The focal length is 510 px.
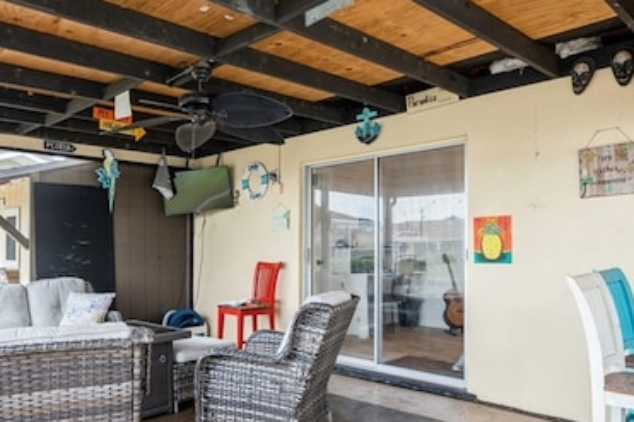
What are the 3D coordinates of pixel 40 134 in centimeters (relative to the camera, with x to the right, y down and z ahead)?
(-285, -78, 506)

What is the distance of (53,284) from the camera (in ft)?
14.4

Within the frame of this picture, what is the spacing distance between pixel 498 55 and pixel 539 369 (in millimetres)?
2277

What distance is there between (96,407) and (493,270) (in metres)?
3.09

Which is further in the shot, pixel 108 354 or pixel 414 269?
pixel 414 269

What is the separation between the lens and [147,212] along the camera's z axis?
20.3 ft

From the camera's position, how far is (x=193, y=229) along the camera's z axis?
6.60m

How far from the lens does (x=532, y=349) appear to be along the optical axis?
3.84 meters

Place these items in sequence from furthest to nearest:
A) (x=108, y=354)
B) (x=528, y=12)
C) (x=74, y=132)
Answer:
(x=74, y=132) > (x=528, y=12) > (x=108, y=354)

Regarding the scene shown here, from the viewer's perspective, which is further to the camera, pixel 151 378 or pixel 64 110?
pixel 64 110

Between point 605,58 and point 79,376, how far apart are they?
3.67 metres

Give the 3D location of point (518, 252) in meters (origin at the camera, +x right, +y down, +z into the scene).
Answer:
(1.47, 0.32, 3.95)

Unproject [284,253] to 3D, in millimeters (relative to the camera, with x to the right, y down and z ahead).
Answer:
(-370, 470, 5507)

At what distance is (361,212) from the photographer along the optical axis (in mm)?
5104

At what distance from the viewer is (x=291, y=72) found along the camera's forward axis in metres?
3.66

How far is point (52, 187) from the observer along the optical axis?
539 cm

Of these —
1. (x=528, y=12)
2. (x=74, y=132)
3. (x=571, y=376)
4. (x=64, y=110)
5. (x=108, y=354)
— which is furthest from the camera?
(x=74, y=132)

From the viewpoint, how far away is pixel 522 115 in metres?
4.00

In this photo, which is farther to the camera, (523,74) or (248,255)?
(248,255)

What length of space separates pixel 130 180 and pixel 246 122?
3.02 meters

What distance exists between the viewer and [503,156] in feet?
13.4

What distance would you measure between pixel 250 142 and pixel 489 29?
3.36 meters

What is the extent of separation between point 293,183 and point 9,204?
2973 millimetres
